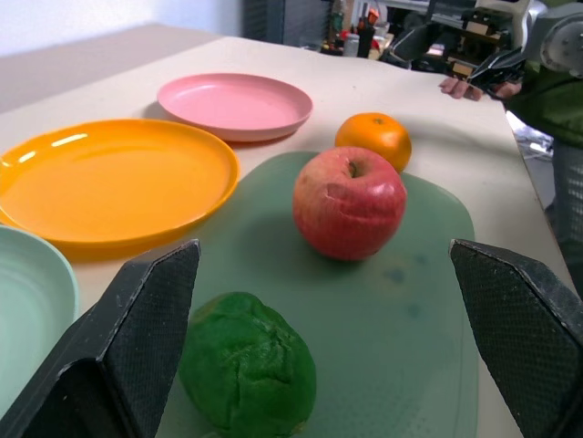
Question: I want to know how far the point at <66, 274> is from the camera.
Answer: 197mm

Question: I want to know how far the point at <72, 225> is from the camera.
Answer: 264mm

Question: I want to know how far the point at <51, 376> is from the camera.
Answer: 55mm

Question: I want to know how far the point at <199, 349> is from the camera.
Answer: 139mm

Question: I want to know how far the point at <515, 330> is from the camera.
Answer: 73mm

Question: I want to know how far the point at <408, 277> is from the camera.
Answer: 252mm

